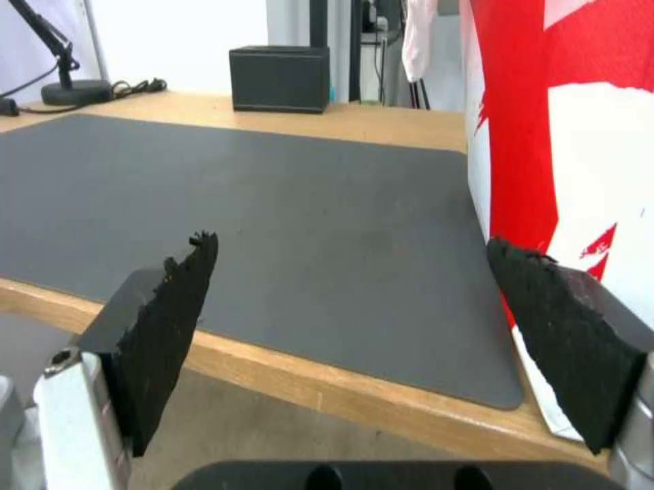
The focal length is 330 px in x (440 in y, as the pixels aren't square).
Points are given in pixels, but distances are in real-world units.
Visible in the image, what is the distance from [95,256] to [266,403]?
98.2 cm

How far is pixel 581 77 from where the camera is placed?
15.3 centimetres

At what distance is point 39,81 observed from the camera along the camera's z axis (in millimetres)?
1038

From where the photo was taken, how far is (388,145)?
1.932 ft

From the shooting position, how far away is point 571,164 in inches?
6.38

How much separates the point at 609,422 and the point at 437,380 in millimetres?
164

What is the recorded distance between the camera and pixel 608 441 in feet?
0.271

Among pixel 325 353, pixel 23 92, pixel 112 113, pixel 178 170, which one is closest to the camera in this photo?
pixel 325 353

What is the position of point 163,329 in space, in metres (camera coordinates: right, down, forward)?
(-0.046, 0.017, 0.094)

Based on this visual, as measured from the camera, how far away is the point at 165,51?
3.095ft

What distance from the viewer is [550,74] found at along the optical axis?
169 mm

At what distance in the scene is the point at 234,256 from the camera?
0.347 meters

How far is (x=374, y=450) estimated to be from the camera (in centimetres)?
108.9

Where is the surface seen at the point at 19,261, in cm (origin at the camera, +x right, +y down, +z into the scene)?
(-31.2, 1.1, 34.0)

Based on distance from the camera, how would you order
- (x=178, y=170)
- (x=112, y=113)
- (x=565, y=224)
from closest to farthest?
(x=565, y=224)
(x=178, y=170)
(x=112, y=113)

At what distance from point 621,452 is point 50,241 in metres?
0.470

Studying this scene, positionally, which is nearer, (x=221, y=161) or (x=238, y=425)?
(x=221, y=161)

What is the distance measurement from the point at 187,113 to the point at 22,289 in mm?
491

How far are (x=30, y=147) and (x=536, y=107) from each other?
0.732 metres

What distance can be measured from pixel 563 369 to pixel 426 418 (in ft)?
0.497

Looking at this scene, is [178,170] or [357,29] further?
[357,29]

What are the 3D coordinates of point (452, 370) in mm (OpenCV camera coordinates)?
(92, 68, 245)

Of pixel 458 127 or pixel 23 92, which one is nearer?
pixel 458 127
